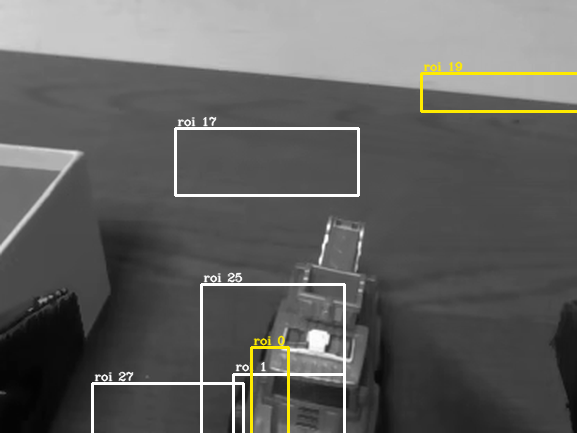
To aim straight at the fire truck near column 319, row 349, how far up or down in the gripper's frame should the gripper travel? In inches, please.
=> Down 3.6 inches
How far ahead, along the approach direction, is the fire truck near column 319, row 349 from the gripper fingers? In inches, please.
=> Approximately 3.3 inches
